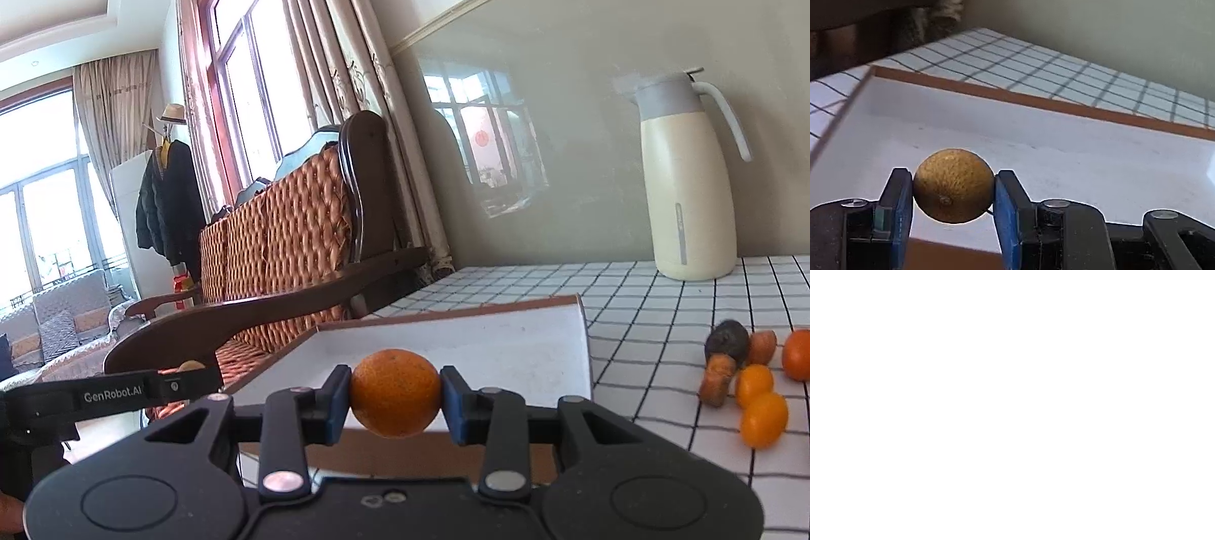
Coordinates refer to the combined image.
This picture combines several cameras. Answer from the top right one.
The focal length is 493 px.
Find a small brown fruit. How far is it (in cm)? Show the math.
Location: (954, 186)
Endpoints: (953, 149), (953, 224)
Size in pixels = 224 - 149 = 75 px
Actual size ~ 2.2 cm
Depth = focal length * actual size / size in pixels = 493 * 2.2 / 75 = 14.5 cm
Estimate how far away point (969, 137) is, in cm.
41.6
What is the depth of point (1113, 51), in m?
0.757
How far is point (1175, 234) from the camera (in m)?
0.086
